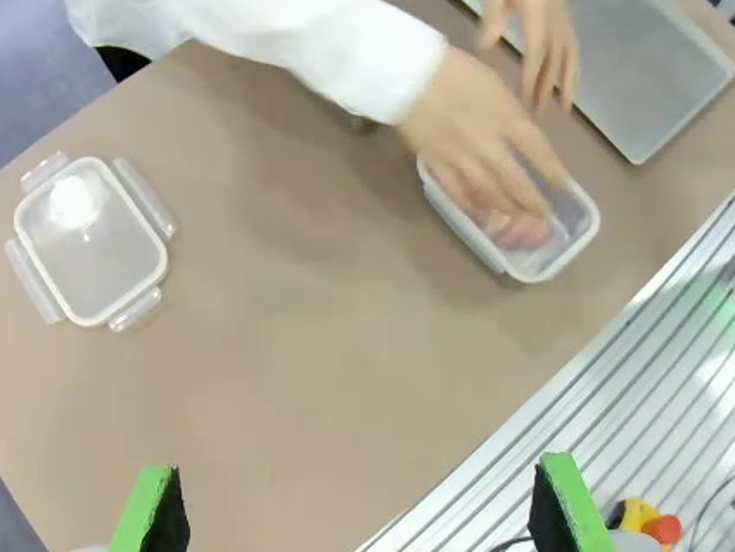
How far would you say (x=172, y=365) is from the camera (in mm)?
619

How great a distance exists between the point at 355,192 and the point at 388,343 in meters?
0.173

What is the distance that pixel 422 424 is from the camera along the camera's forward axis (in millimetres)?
621

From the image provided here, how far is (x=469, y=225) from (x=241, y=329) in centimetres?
25.8

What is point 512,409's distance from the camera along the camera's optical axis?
2.076ft

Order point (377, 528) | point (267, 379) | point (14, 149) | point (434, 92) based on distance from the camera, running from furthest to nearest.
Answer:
point (14, 149) > point (267, 379) > point (377, 528) > point (434, 92)

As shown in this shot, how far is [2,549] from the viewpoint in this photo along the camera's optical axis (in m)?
1.285

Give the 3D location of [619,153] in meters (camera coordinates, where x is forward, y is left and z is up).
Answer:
(0.744, -0.320, 0.158)

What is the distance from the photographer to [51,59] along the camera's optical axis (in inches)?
67.44

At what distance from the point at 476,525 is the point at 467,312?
27.4 centimetres

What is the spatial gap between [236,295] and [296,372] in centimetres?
10.4

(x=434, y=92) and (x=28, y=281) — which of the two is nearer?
(x=434, y=92)

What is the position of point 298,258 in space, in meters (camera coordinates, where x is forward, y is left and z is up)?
(0.666, 0.074, 0.019)

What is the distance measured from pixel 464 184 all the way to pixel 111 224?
0.397m

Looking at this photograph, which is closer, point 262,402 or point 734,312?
point 262,402

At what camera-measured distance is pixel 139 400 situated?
605mm

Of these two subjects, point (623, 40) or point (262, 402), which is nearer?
point (262, 402)

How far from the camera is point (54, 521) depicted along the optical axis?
0.559 metres

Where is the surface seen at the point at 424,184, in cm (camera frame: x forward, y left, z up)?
(65.0, -6.0, 9.6)

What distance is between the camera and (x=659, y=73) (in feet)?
2.607

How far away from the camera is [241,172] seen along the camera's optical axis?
69.2 cm

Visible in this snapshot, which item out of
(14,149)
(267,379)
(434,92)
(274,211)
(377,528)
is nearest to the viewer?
(434,92)

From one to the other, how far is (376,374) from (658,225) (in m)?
0.394
